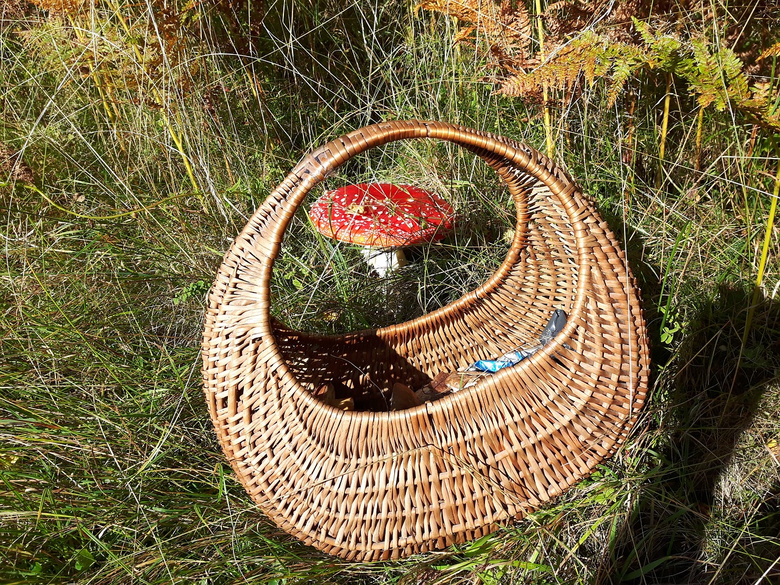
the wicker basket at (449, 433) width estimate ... 15.1 inches
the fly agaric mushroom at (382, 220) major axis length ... 6.5 inches
